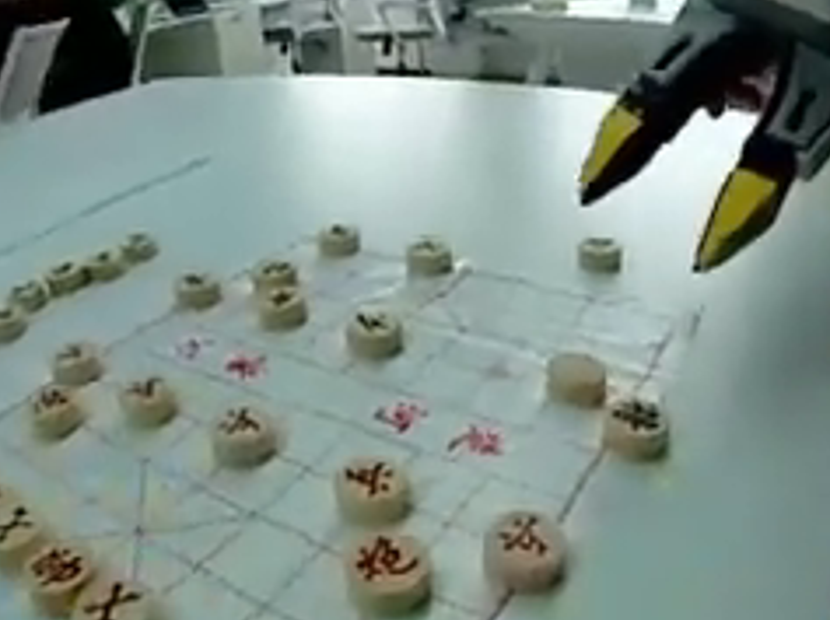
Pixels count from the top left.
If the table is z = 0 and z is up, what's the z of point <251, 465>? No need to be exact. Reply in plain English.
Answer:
Its height is 0 mm.
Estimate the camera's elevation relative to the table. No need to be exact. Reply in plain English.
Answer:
It's 175 mm up.
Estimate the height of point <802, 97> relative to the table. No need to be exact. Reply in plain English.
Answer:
It's 122 mm up.
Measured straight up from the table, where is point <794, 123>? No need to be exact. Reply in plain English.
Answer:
Its height is 111 mm.
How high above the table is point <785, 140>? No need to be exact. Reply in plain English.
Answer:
Its height is 104 mm.
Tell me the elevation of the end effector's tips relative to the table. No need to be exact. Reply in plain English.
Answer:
The drop is 69 mm.
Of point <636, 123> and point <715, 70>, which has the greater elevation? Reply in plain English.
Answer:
It's point <715, 70>.
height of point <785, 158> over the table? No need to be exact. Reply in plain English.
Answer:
It's 97 mm up.
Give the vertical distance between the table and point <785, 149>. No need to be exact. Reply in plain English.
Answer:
It's 100 mm up.
